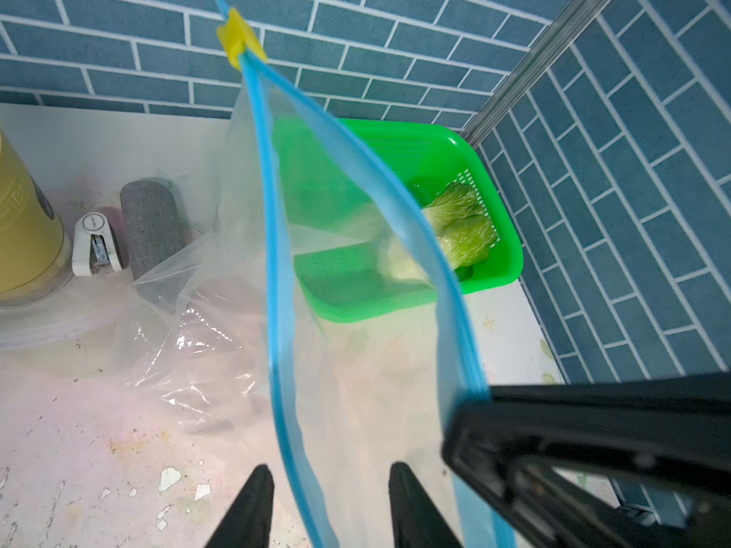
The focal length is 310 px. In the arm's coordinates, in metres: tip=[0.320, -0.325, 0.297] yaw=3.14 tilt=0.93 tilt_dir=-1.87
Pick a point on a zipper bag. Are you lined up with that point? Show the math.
Zipper bag: pixel (353, 342)
Spot straight below the gripper: (237, 444)
Error right in the picture ≈ 0.142 m
Error up in the picture ≈ 0.119 m
Picture right, in the arm's axes = (cos(yaw), sin(yaw)) = (cos(3.14), sin(3.14)) = (-1.000, 0.002)
Picture up, in the arm's axes = (-sin(yaw), cos(yaw)) = (-0.002, -1.000)
Move = error right × picture right + error up × picture up = 0.142 × (-1.000, 0.002) + 0.119 × (-0.002, -1.000) = (-0.142, -0.119) m
Target = tip + move = (0.320, -0.325) + (-0.142, -0.119) = (0.178, -0.444) m
Distance to move = √((-0.142)² + (-0.119)²) = 0.185 m
Lined up (within 0.02 m)? 0.185 ≥ 0.02, so no
